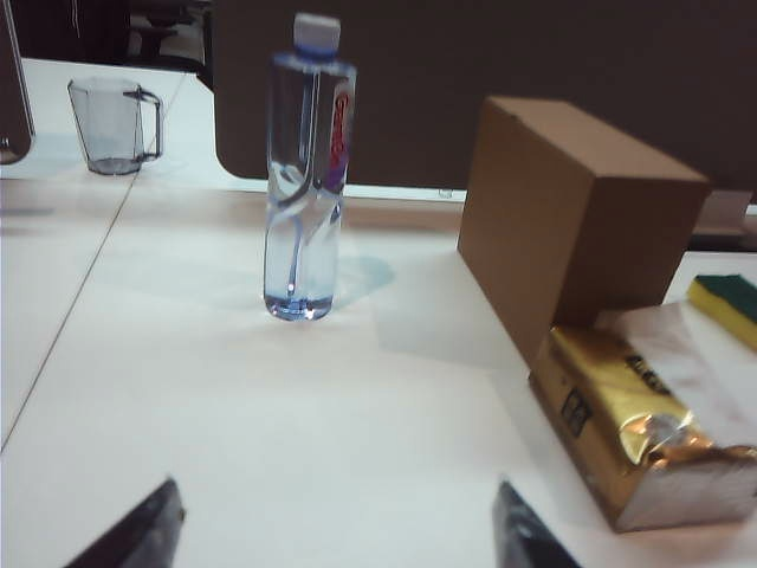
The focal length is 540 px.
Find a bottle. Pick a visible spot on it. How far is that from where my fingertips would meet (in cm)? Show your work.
Where the fingertips would meet: at (336, 500), depth ≈ 9.5 cm
Bottle: at (308, 166), depth ≈ 40.5 cm
Forward = object depth - fingertip depth = 40.5 - 9.5 = 31.0 cm
Right of the fingertips ≈ -5.2 cm
Down from the fingertips ≈ -12.8 cm
Total distance = √(forward² + right² + down²) = √(31.0² + (-5.2)² + (-12.8)²) = 33.9 cm
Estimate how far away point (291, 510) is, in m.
0.31
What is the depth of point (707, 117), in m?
0.77
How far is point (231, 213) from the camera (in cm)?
64.9
